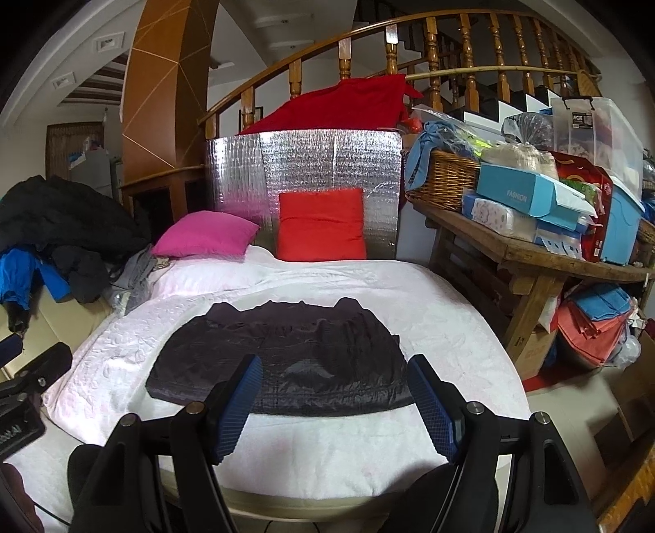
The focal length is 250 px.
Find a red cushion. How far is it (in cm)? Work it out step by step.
Location: (321, 226)
Edge pixels: (279, 227), (363, 223)
Apparent span = sqrt((363 - 279)**2 + (227 - 223)**2) = 84 px
Actual span ~ 38.8 cm
Depth = focal length * actual span / apparent span = 250 * 38.8 / 84 = 115.5 cm
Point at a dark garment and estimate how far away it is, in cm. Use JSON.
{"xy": [330, 361], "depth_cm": 43.8}
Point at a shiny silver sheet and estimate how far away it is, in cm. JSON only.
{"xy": [256, 167], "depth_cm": 111.6}
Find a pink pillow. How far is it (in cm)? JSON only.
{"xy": [203, 232], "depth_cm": 83.8}
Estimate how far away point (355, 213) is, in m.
1.13
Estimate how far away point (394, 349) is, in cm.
46.8
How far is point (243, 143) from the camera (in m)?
1.05
